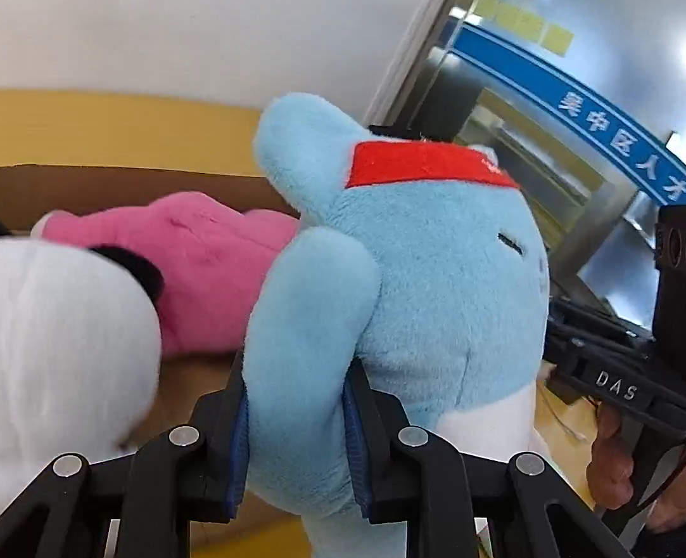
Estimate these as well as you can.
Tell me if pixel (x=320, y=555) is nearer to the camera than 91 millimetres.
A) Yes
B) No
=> B
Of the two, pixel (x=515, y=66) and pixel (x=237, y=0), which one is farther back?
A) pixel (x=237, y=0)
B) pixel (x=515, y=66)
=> B
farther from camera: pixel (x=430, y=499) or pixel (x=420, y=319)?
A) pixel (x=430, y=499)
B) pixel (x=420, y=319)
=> B
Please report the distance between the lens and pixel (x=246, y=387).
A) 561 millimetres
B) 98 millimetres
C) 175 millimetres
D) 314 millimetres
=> B
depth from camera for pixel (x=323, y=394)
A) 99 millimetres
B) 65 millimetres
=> A
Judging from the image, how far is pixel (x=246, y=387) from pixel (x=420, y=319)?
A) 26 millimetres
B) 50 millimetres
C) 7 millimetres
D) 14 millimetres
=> B
